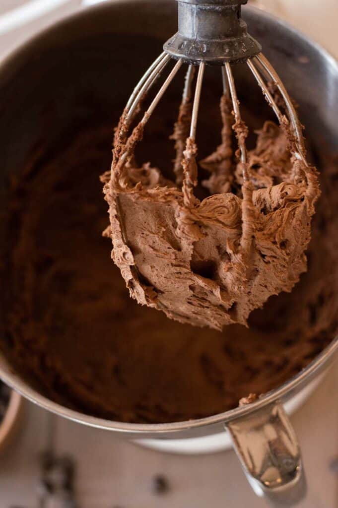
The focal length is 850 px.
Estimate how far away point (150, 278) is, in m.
0.42
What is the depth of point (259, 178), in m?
0.46
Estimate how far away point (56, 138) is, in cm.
53.3
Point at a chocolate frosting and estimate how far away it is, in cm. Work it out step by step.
Position in the image: (212, 228)
Edges: (112, 257), (317, 190)
Apparent span = √((317 - 112)² + (257 - 190)²) = 216 px
Real span ≈ 10.5 cm
Distance = focal length × real span / apparent span = 850 × 10.5 / 216 = 41.3 cm
